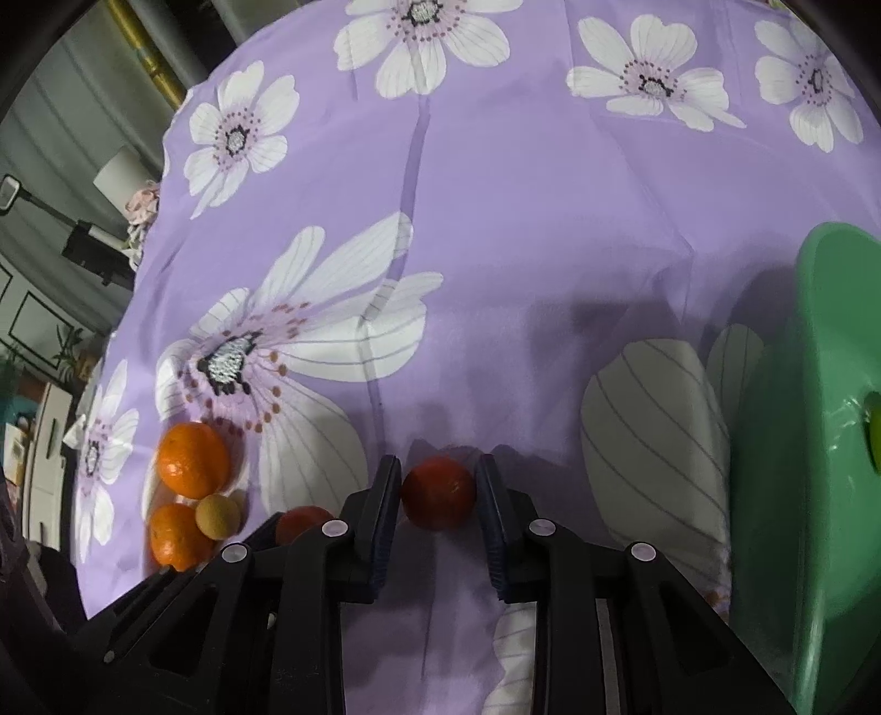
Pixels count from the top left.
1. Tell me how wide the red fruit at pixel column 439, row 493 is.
That'd be about 2.5 cm.
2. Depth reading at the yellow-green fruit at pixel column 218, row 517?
The yellow-green fruit at pixel column 218, row 517 sits about 13.8 cm away.
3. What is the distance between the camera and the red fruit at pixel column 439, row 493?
Somewhere near 10.5 cm.
